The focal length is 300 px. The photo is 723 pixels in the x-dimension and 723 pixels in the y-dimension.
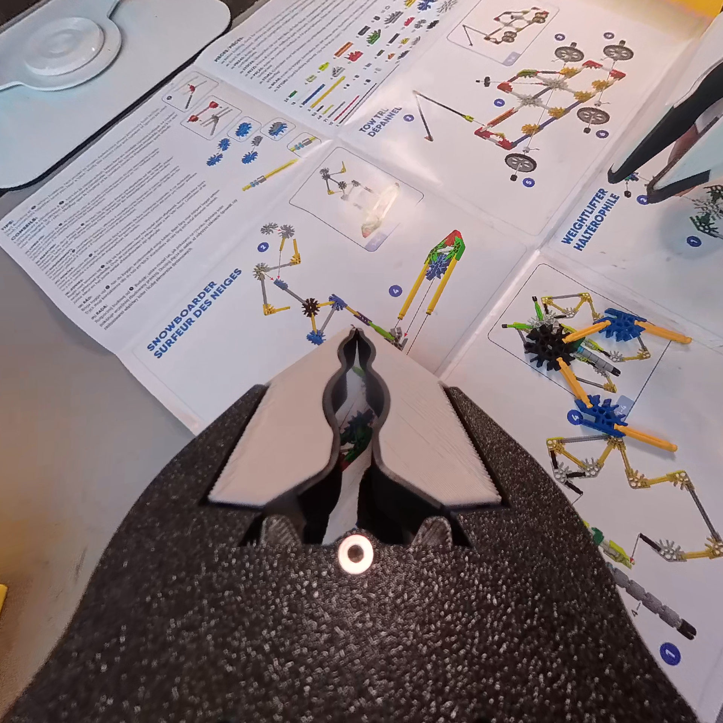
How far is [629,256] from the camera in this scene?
0.161 meters

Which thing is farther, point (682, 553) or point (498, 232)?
point (498, 232)

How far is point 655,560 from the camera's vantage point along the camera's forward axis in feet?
0.398

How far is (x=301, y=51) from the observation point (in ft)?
0.743

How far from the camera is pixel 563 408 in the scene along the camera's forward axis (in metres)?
0.141

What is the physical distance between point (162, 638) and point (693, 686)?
0.180m

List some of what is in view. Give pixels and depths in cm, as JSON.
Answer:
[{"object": "big unfolded instruction sheet", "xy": [219, 344], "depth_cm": 16.2}, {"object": "desk", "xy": [58, 391], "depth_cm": 16.1}, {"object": "small toy build", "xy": [579, 352], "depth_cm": 14.8}]

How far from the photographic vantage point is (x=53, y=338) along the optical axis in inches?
6.72

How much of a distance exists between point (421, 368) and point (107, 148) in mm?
273

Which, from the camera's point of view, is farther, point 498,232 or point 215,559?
point 498,232

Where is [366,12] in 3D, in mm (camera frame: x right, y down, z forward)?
(4, -269, 234)

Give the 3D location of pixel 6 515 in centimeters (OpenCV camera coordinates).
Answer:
(-16.9, 7.3, 14.5)

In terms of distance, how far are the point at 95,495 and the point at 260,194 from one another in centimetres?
18.6

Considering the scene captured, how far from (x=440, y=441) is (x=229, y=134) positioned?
0.798ft

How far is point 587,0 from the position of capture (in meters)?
0.218

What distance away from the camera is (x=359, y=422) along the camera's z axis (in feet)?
0.475

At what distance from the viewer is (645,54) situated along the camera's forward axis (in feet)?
0.655

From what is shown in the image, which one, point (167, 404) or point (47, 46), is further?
point (47, 46)
